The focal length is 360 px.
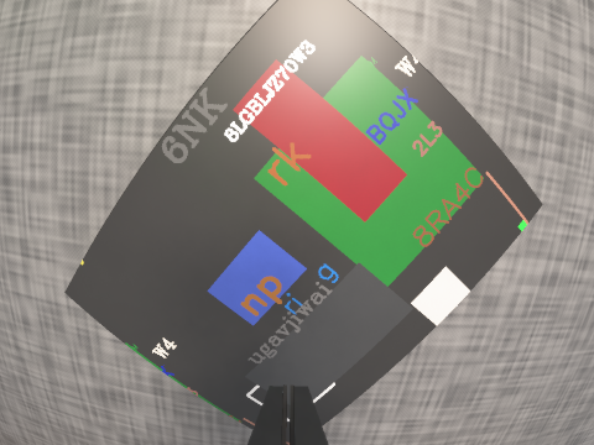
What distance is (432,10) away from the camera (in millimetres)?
170

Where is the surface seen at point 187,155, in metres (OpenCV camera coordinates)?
(-0.048, -0.030, 0.152)

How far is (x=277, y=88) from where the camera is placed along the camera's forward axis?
0.145 meters

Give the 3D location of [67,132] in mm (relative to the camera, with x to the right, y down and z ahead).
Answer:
(-139, -54, 184)

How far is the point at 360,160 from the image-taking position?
153mm

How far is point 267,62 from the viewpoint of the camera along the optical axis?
143 mm

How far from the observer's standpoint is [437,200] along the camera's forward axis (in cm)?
15.7

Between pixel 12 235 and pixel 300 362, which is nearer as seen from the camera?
pixel 300 362

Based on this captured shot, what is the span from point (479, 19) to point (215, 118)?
162 millimetres

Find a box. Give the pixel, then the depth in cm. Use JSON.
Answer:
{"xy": [302, 218], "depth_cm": 15.9}

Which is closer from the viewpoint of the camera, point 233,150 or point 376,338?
point 233,150

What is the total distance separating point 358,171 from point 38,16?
0.223 m

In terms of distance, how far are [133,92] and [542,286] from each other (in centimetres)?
29.1

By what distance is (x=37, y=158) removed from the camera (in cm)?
18.7

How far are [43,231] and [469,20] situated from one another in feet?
0.971

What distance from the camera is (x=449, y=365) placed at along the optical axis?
0.223 m

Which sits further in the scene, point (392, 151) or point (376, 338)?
point (376, 338)

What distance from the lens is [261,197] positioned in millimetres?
156
